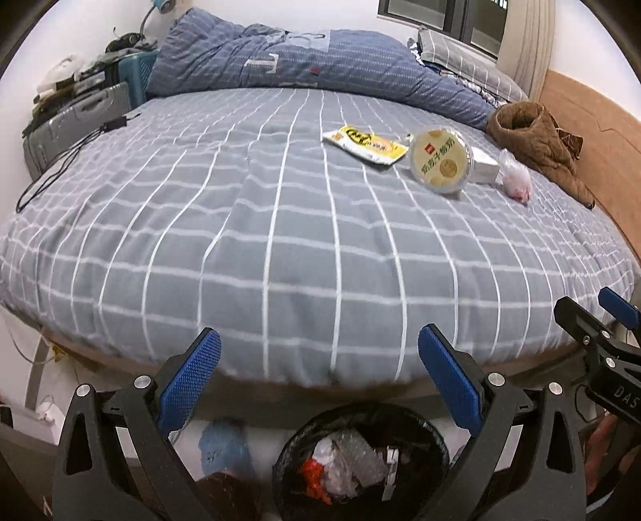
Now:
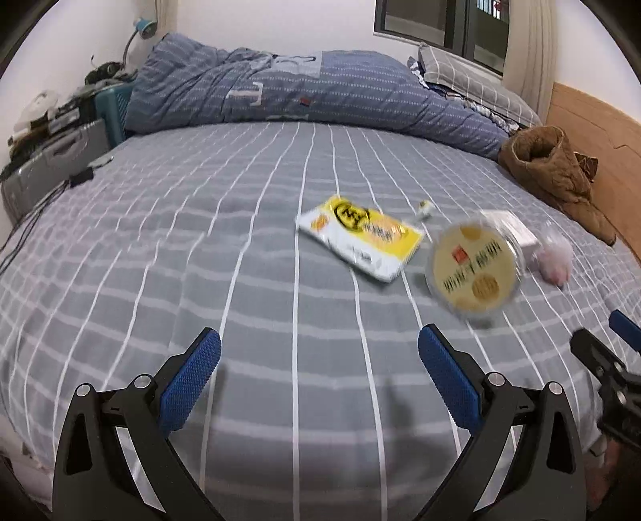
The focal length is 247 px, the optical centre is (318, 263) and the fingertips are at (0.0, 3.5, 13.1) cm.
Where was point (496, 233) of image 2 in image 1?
[450, 133]
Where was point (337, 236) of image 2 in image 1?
[349, 144]
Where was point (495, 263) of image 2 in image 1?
[452, 152]
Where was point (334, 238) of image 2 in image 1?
[348, 144]
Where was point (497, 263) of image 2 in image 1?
[454, 152]
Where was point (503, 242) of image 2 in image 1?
[456, 139]
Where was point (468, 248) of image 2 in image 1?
[434, 143]
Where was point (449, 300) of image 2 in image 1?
[426, 181]
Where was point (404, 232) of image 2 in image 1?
[395, 147]
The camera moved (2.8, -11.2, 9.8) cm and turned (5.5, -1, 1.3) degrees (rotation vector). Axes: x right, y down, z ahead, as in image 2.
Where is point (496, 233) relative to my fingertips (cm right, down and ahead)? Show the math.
In image 1: (450, 133)
Lens distortion: too large to triangulate
Estimated depth ≈ 14.4 cm
Right of the camera ≈ 12.9 cm
Down from the camera ≈ -2.2 cm
From the fingertips = (right, down, depth) − fingertips = (12.9, -2.2, 14.4) − (0.0, 3.5, 13.1) = (12.9, -5.7, 1.3) cm
Would the fingertips close on that exact spot? no
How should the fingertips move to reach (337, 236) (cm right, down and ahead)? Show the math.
In image 1: (349, 144)
Lens distortion: too large to triangulate
Estimated depth ≈ 23.4 cm
Right of the camera = (x − centre x) × depth ÷ focal length = (337 − 318) × 23.4 ÷ 247 = 1.8 cm
Down from the camera = (y − centre y) × depth ÷ focal length = (236 − 263) × 23.4 ÷ 247 = -2.6 cm
From the fingertips = (right, down, depth) − fingertips = (1.8, -2.6, 23.4) − (0.0, 3.5, 13.1) = (1.8, -6.1, 10.3) cm
Would the fingertips close on that exact spot? no
